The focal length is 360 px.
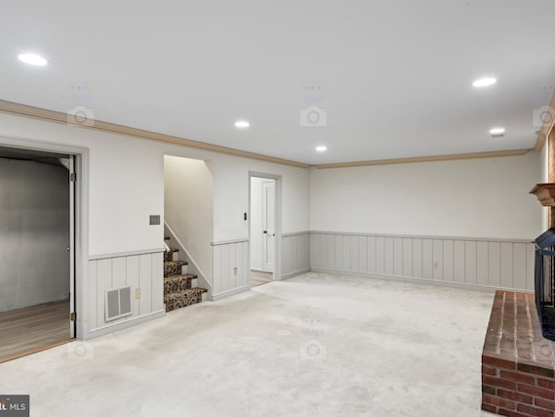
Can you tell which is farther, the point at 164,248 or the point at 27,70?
the point at 164,248

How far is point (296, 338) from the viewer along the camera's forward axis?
382 centimetres

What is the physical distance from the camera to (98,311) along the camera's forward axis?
12.8 ft

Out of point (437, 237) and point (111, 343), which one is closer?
point (111, 343)

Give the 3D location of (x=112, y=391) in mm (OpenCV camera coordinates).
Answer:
(-1240, 1371, 2713)

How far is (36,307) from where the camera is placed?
4.91 m

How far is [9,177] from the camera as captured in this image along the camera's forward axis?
4821 millimetres

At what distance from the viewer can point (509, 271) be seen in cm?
577

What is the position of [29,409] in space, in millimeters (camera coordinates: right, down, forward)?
(-1690, 1370, 2455)

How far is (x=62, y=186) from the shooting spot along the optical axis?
5414mm

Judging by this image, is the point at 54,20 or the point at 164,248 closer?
the point at 54,20

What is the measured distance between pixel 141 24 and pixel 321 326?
11.5 ft

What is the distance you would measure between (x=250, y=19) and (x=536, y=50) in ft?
5.56

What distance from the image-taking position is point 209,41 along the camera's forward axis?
2008 millimetres

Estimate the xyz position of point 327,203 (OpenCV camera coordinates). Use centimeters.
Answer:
(104, -10, 758)

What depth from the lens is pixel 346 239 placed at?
7.33 m

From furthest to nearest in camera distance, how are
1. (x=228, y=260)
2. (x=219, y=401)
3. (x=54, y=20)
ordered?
1. (x=228, y=260)
2. (x=219, y=401)
3. (x=54, y=20)

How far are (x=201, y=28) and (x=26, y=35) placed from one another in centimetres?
95

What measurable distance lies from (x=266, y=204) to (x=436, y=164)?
3.34 metres

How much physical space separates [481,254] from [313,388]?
450 centimetres

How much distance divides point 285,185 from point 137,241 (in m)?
3.39

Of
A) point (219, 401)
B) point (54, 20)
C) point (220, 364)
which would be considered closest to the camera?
point (54, 20)

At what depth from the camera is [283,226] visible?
700 centimetres
